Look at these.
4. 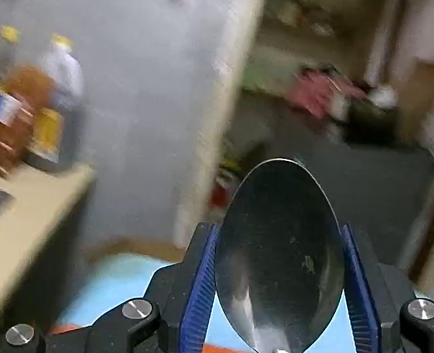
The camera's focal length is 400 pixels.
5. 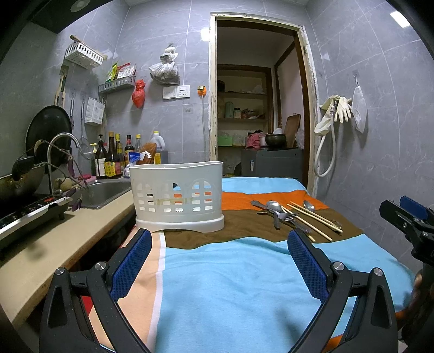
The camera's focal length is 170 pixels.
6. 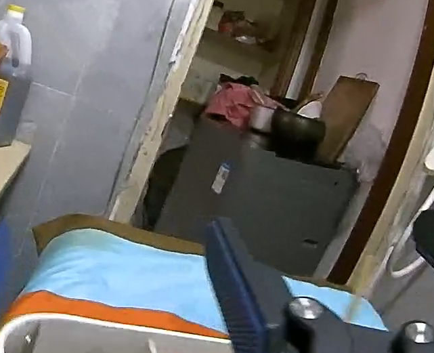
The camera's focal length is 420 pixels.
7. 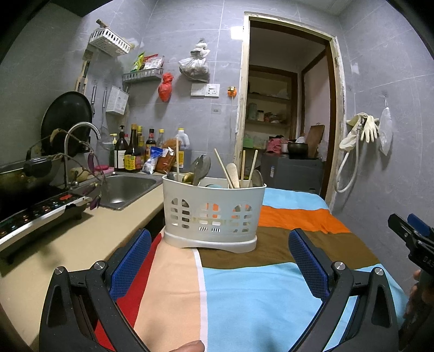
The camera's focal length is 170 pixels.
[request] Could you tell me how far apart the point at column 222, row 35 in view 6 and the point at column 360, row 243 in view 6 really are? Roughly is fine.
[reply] Around 1375 millimeters.
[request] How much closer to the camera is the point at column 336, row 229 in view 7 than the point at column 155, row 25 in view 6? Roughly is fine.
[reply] 385 millimeters.
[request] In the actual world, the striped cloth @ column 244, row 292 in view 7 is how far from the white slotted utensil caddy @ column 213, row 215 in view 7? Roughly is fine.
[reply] Around 135 millimeters.
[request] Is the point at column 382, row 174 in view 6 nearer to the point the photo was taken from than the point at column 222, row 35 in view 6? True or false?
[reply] True.
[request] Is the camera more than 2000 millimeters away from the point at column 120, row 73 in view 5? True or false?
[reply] False.
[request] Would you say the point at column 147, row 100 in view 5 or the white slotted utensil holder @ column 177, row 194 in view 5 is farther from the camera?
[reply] The point at column 147, row 100 in view 5.
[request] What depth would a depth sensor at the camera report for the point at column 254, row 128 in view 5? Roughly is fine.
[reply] Around 2237 millimeters.
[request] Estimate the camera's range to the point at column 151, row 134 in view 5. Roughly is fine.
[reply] Around 962 millimeters.
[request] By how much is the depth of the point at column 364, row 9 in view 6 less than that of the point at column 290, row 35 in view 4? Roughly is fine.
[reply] 301 millimeters.
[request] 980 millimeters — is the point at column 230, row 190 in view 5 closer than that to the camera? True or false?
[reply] True.
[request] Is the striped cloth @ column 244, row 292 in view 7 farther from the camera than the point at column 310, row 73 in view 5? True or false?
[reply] False.
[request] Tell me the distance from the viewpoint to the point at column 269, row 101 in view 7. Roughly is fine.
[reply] Around 2088 millimeters.
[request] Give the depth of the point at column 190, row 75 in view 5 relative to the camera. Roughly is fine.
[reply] Around 885 millimeters.
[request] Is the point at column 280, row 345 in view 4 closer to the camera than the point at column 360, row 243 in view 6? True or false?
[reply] True.
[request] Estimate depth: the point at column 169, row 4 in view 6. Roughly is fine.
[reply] Around 765 millimeters.
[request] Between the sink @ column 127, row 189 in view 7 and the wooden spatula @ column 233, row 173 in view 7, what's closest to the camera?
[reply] The wooden spatula.
